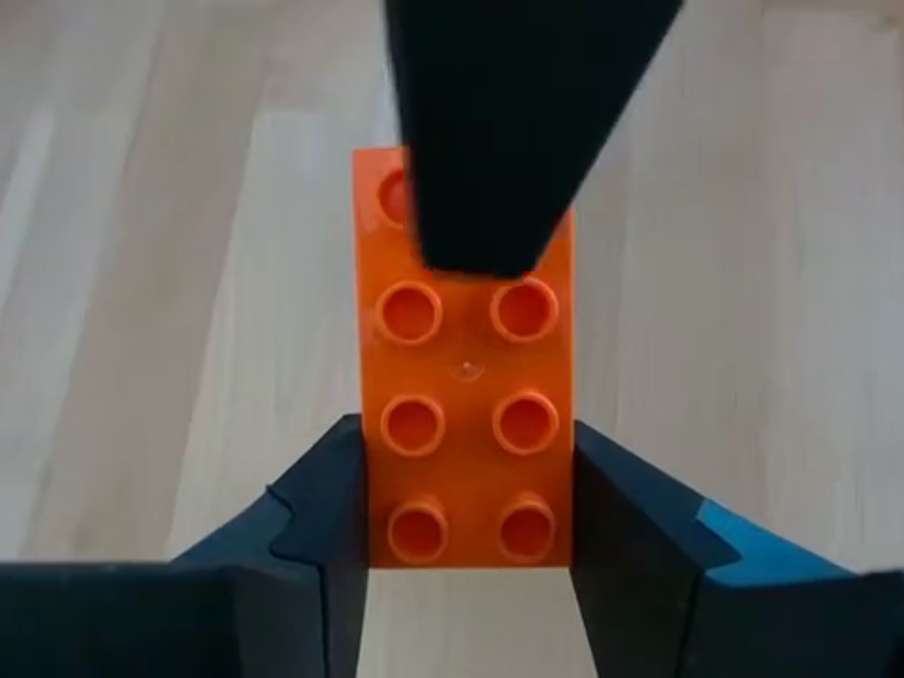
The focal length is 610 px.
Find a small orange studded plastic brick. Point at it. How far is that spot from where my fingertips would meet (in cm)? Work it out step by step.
Where the fingertips would meet: pixel (465, 451), depth ~ 11.0 cm
Small orange studded plastic brick: pixel (468, 338), depth ~ 8.8 cm
Forward = object depth - fingertip depth = 8.8 - 11.0 = -2.2 cm
Right of the fingertips ~ -0.2 cm
Down from the fingertips ~ -2.0 cm
Total distance = sqrt(forward**2 + right**2 + down**2) = sqrt((-2.2)**2 + (-0.2)**2 + (-2.0)**2) = 3.0 cm
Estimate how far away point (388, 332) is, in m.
0.09
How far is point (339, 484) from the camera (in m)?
0.08
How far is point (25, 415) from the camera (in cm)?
21.6
